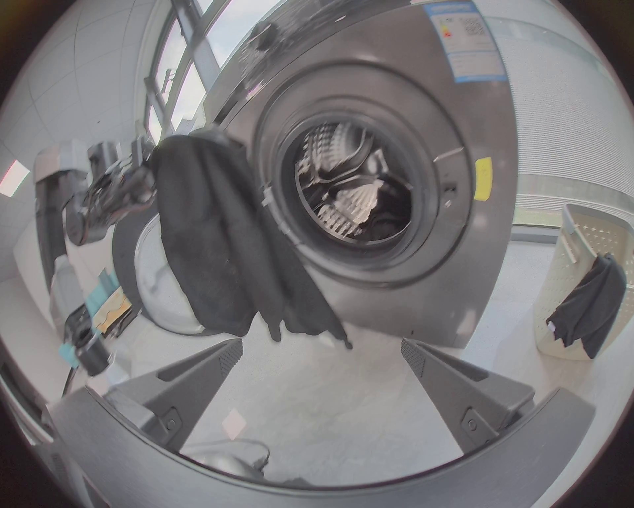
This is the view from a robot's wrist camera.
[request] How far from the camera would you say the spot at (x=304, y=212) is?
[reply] 45.6 cm
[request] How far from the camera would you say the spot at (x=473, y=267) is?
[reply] 23.1 cm
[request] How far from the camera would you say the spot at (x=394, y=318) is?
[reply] 44.0 cm
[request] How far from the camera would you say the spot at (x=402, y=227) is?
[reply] 41.5 cm
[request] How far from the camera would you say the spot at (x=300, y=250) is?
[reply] 49.7 cm
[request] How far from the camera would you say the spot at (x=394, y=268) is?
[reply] 34.5 cm
